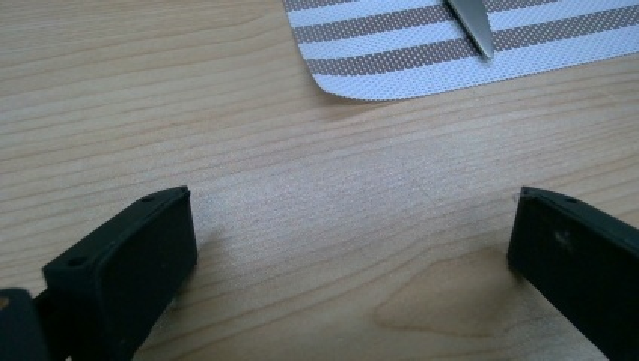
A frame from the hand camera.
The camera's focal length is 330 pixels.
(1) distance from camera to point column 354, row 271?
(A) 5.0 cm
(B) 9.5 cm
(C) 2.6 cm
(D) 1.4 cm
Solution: (B)
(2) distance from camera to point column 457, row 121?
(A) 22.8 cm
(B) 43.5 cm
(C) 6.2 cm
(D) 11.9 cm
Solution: (D)
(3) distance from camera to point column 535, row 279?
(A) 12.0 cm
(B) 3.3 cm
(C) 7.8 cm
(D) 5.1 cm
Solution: (C)
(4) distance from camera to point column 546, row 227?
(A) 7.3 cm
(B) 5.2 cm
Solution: (A)
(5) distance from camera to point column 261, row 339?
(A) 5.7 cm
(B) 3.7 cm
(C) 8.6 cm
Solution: (C)
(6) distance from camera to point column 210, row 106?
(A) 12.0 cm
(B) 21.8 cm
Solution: (A)
